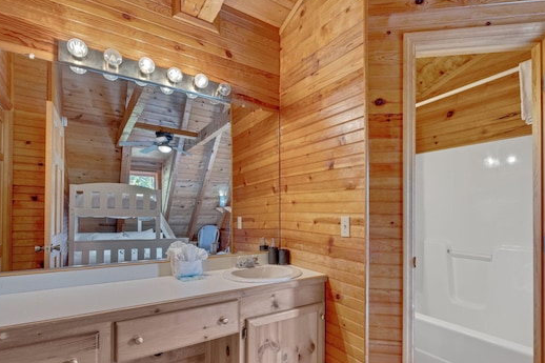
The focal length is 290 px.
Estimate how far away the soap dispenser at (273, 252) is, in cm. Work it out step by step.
Edge pixels: (273, 237), (272, 264)
Real span: about 19.2 cm
Span in the image = sqrt((273 - 272)^2 + (264 - 237)^2) = 27 px
Depth = focal length * real span / span in the image = 290 * 19.2 / 27 = 206.2 cm
